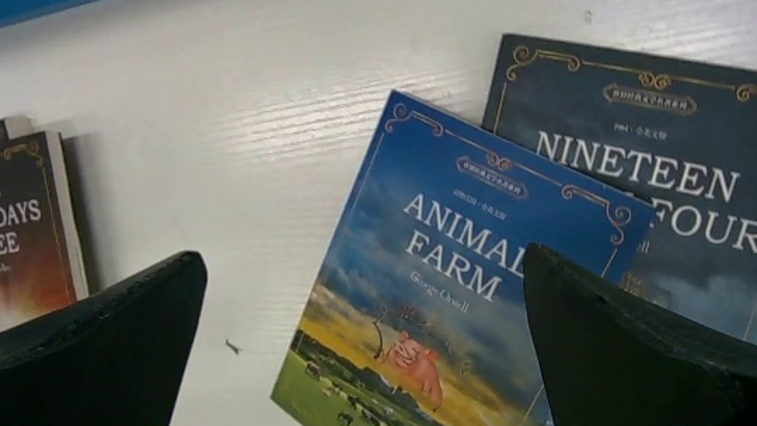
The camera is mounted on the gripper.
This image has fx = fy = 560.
Query: Which way is the book at (x=411, y=374), left or right of the gripper jaws?
Result: right
Query: How far ahead of the fingertips, along the gripper's axis, is the book at (x=411, y=374) in centimetres? No need to be exact. Number only.
Result: 3
